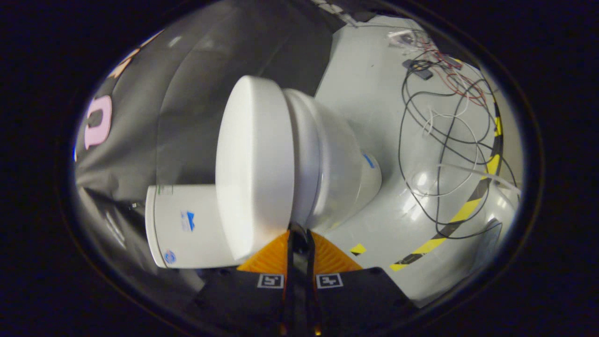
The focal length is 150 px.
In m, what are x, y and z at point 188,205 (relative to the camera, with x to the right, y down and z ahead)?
(-0.388, 0.118, 0.403)

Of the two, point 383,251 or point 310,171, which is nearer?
point 310,171

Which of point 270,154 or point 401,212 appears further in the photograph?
point 401,212

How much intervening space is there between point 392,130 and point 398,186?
0.664 ft

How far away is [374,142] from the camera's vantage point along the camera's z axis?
1.531 feet

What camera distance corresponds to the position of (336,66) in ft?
2.072

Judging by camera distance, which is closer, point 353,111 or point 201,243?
point 201,243

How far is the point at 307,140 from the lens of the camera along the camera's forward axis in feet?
0.482

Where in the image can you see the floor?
(369, 84)

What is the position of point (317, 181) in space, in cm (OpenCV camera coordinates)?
(1.4, 0.8, 15.5)

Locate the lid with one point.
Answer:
(255, 168)

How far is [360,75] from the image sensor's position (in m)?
0.516

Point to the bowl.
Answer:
(334, 164)

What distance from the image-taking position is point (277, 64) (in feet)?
1.660

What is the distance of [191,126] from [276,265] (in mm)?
677

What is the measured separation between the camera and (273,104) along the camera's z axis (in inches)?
5.25

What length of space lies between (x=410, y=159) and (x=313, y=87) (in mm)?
633

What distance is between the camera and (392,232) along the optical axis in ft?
1.227

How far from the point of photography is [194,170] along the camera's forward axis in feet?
1.990

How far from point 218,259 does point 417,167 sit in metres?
0.654
